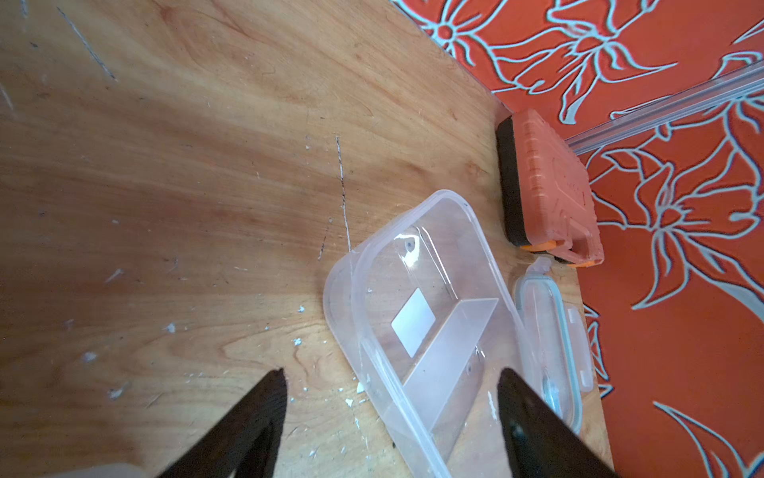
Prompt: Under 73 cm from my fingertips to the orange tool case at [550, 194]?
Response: yes

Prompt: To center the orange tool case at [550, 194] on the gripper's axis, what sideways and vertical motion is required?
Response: 22.4 cm right; 3.5 cm down

